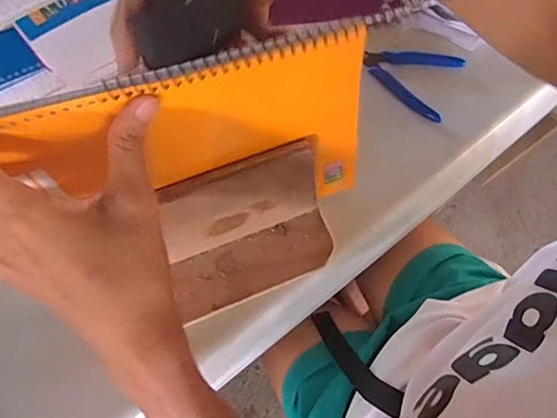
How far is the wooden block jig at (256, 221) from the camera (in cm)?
35.9
